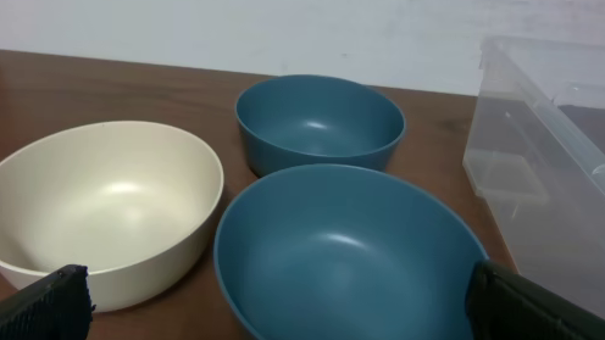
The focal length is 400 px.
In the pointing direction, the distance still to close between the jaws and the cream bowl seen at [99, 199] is 22.4 cm.
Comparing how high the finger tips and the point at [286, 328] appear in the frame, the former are higher.
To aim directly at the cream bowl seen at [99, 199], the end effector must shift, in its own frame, down.
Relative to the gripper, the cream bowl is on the left.
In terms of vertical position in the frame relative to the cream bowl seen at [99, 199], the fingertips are further down.
